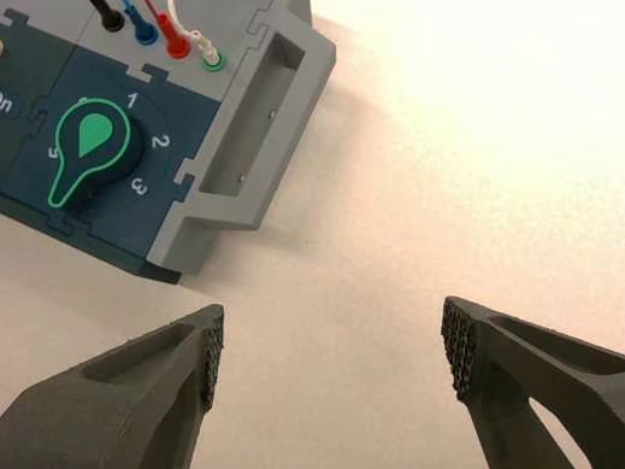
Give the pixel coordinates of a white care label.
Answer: I can't find the white care label in this picture.
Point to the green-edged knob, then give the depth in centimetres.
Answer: (94, 150), 27 cm
